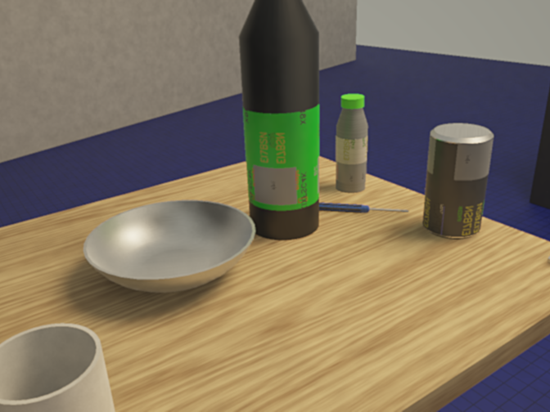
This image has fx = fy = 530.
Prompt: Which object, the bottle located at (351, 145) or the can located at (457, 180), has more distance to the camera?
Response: Farther: the bottle

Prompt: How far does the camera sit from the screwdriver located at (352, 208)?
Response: 697 mm, roughly.

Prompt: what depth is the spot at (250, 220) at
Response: 591 mm from the camera.

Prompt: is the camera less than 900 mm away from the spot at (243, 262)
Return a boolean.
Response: True

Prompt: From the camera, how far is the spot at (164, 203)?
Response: 644 mm or so.

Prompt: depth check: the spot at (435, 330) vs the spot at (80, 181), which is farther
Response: It's the spot at (80, 181).

